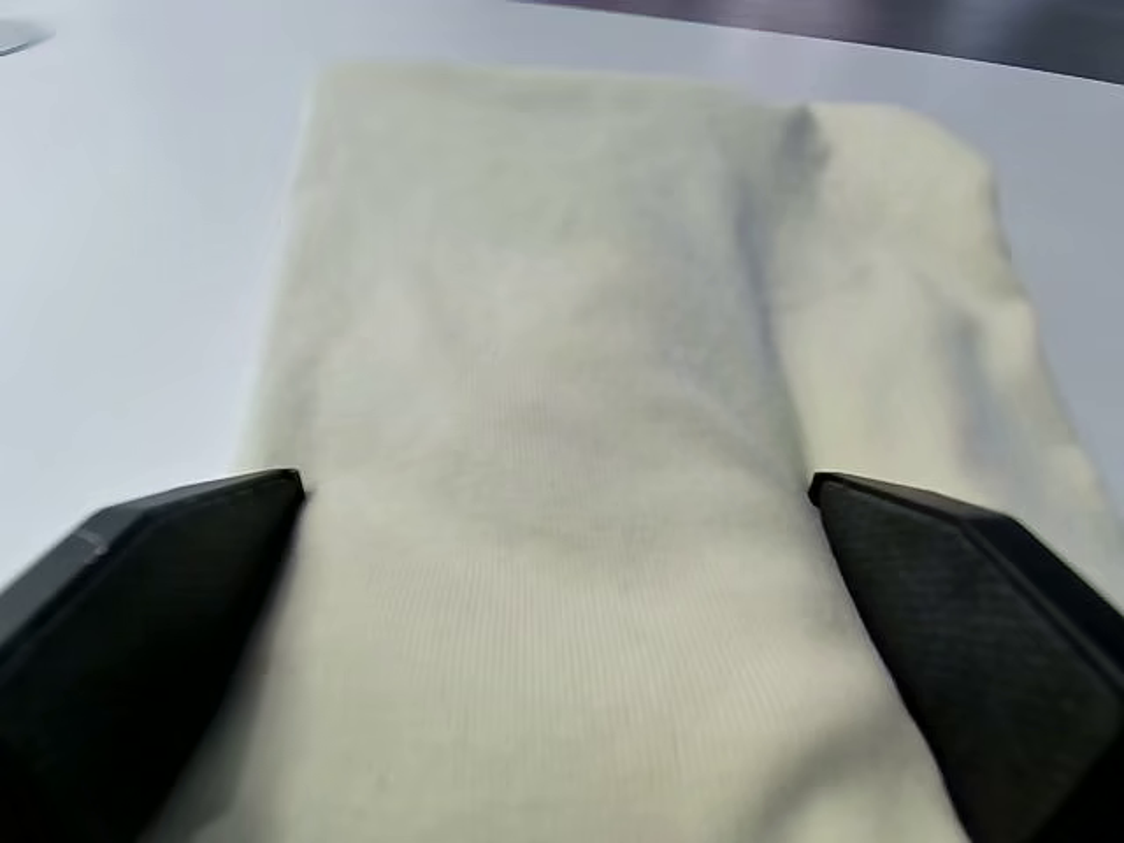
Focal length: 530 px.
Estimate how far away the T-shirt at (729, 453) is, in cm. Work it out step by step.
Actual span ≈ 17.6 cm
Edge pixels: (259, 453), (1084, 453)
Span in the image = 1084 − 259 = 825 px
Distance from the camera = focal length × actual span / span in the image = 530 × 17.6 / 825 = 11.3 cm
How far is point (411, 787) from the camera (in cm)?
6.6
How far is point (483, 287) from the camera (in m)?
0.117
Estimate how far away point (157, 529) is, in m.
0.065
